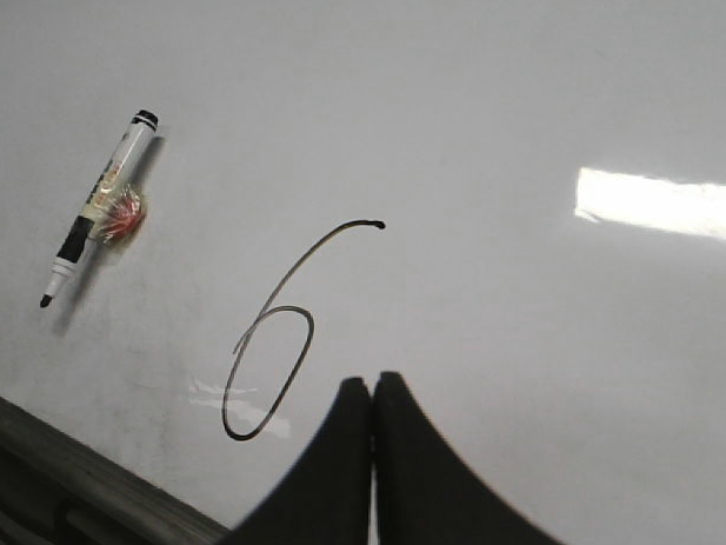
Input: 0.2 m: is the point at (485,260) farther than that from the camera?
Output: yes
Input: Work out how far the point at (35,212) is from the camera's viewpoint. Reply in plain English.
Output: Looks like 0.435 m.
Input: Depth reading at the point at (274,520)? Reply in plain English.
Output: Approximately 0.068 m.
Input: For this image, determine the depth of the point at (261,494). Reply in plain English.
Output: It's about 0.278 m away.
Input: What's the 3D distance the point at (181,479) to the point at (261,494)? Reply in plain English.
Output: About 0.048 m, straight-line.
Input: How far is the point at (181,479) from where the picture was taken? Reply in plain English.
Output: Approximately 0.298 m.
